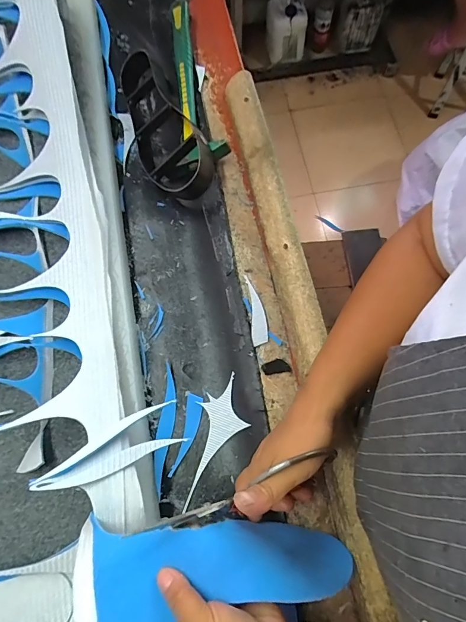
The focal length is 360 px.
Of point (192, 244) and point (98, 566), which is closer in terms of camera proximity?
point (98, 566)

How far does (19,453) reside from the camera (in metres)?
0.396

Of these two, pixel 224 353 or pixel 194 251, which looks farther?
pixel 194 251

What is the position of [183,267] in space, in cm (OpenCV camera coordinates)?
(-6.6, -5.7, 49.7)

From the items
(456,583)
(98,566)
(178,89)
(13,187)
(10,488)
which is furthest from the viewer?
(178,89)

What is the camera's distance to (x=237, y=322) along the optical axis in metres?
0.455

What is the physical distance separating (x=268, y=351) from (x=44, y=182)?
1.190 feet

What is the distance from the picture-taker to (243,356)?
0.443m

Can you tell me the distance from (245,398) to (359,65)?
6.648ft

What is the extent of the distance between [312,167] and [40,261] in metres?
1.742

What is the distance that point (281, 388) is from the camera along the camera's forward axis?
43.0 cm

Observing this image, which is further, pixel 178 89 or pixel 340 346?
pixel 178 89

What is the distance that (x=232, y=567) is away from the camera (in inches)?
11.03

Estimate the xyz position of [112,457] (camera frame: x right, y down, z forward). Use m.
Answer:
(-0.120, 0.148, 0.350)

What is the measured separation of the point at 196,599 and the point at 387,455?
0.189 m

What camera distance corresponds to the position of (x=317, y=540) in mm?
353

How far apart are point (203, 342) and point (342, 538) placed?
273 mm

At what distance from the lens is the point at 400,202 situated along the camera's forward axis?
5.153 feet

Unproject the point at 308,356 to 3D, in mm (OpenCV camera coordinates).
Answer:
(88, 54, 407)

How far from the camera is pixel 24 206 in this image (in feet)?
1.638

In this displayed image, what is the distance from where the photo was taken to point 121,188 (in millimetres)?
540

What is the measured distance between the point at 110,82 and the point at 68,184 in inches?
9.06

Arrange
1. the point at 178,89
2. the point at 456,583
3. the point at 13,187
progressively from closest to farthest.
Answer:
the point at 456,583, the point at 13,187, the point at 178,89
